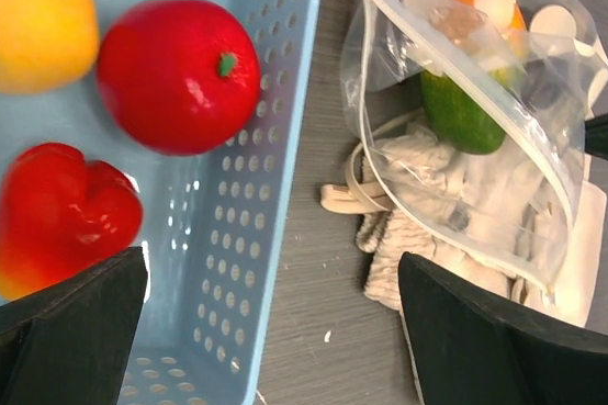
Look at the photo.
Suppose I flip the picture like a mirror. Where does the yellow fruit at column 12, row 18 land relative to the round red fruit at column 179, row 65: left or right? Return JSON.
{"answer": "right"}

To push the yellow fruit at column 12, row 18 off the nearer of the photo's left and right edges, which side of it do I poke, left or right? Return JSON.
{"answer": "right"}

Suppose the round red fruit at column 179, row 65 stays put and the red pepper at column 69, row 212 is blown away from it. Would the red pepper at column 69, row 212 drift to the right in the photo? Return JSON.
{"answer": "no"}

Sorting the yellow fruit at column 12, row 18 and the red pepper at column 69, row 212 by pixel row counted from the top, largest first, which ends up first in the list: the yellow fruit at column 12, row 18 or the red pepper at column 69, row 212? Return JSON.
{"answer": "the red pepper"}

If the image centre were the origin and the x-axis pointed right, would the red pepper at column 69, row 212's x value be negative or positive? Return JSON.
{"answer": "negative"}

